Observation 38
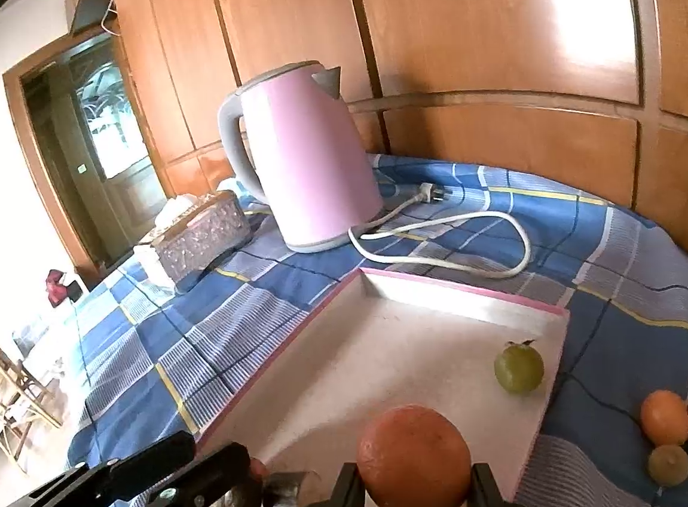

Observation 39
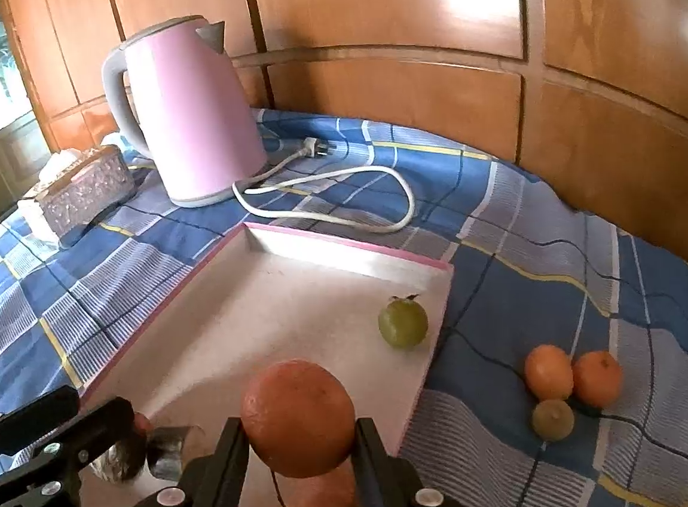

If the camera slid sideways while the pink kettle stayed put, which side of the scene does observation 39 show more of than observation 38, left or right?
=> Right.
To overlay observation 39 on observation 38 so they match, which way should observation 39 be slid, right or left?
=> Right.
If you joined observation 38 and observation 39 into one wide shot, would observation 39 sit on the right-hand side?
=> Yes.
